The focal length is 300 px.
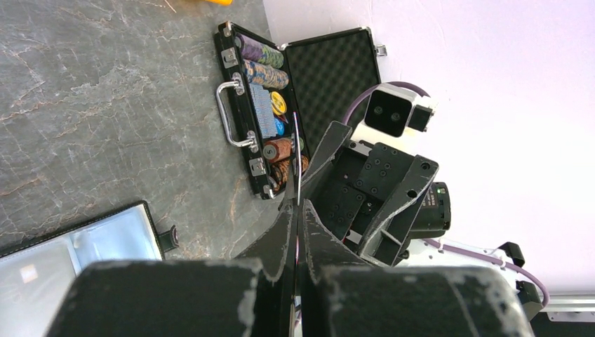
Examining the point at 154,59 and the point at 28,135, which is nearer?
the point at 28,135

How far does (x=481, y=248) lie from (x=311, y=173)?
32.8 cm

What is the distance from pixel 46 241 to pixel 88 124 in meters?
0.109

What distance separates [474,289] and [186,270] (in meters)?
0.031

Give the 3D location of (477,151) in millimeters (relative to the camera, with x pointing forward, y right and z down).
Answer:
(681, 394, -42)

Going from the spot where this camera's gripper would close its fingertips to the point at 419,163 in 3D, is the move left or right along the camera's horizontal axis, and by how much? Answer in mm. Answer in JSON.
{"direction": "right", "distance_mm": 103}

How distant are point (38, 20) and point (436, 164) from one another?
359 mm

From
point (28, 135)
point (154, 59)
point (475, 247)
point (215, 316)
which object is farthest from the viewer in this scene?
point (475, 247)

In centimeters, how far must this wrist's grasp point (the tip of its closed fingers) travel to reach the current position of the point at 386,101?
18.4

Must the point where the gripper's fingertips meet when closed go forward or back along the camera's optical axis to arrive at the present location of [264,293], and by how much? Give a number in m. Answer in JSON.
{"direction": "back", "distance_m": 0.108}

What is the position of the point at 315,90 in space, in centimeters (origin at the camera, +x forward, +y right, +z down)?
(69.8, 2.9, -18.1)

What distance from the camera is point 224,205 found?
1.467ft

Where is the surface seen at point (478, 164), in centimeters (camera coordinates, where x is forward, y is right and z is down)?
(68.6, 39.9, -1.2)

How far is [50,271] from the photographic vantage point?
8.78 inches

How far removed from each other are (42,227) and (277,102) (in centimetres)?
46.4

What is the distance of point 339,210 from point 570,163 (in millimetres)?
652

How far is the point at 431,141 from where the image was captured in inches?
27.66

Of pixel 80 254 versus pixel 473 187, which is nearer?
pixel 80 254

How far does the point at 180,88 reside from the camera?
403 millimetres

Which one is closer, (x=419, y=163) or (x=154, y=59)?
(x=419, y=163)

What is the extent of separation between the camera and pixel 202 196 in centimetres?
40.5

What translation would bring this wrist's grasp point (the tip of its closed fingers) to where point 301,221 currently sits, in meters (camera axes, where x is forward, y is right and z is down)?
(-0.038, 0.002, 0.001)

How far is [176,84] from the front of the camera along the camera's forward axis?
0.396 m

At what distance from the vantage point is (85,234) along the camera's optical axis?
0.251 meters

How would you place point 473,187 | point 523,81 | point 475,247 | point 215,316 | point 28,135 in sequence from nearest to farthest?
1. point 215,316
2. point 28,135
3. point 475,247
4. point 523,81
5. point 473,187

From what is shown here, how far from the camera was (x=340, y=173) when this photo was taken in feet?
0.948

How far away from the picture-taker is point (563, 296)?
2.284 feet
